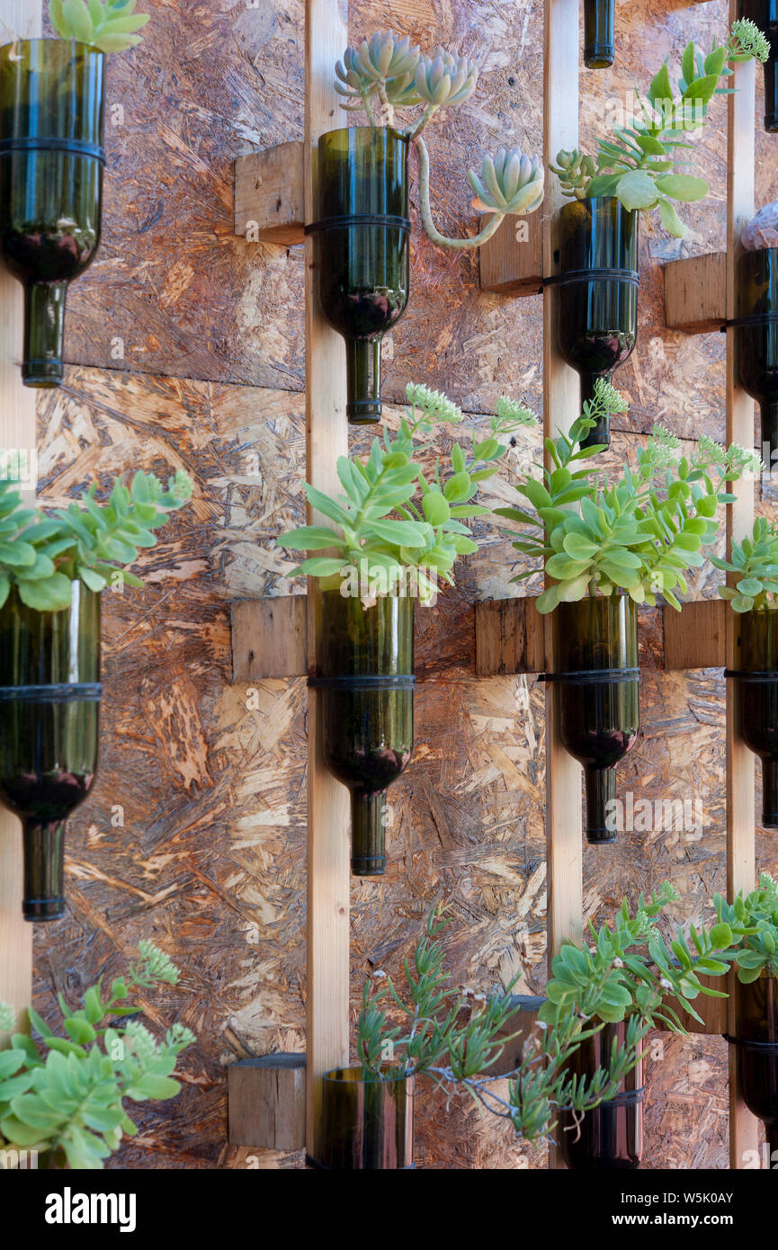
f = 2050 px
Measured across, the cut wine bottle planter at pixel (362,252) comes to 8 cm.
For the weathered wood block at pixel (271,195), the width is 8 cm.
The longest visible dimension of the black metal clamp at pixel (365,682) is 9 cm.
